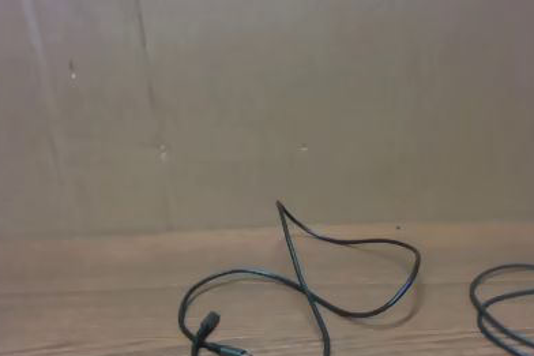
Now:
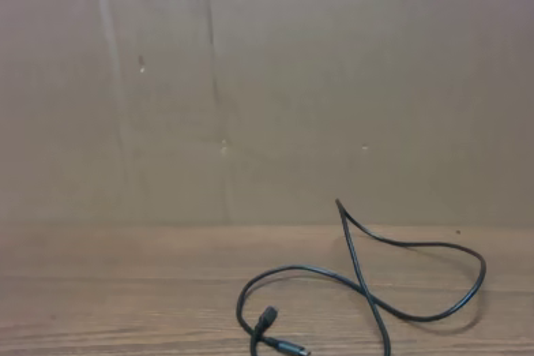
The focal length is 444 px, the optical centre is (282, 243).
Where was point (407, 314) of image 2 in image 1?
[347, 311]
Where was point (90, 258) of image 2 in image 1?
[26, 272]
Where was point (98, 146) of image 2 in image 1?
[31, 156]
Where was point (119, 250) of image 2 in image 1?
[57, 262]
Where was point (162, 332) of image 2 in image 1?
[101, 344]
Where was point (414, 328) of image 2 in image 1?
[354, 324]
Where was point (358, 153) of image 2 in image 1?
[298, 154]
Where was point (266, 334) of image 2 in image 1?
[208, 340]
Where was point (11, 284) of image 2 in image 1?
out of view
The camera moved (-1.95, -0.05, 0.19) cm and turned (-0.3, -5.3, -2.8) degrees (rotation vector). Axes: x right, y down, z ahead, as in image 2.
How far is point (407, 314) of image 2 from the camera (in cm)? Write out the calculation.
Same point in image 1: (347, 311)
Lens distortion: small
Corrected for the turn = (347, 311) rotated by (0.3, 5.3, 2.8) degrees = (386, 314)
Parallax in x = 386 − 407 = -21 px
Pixels from centre = 386 − 282 = 104 px
Depth = (focal length × move right − pixels from centre × move ahead) / parallax = (444 × (-1.95) − 104 × 0.19) / (-21) = (-865.8 − 19.76) / (-21) = -885.56 / (-21) = 42.2 cm
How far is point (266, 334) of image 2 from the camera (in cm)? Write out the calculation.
Same point in image 1: (208, 340)
Lens distortion: small
Corrected for the turn = (208, 340) rotated by (0.3, 5.3, 2.8) degrees = (245, 334)
Parallax in x = 245 − 266 = -21 px
Pixels from centre = 245 − 282 = -37 px
Depth = (focal length × move right − pixels from centre × move ahead) / parallax = (444 × (-1.95) − (-37) × 0.19) / (-21) = (-865.8 − (-7.03)) / (-21) = -858.77 / (-21) = 40.9 cm
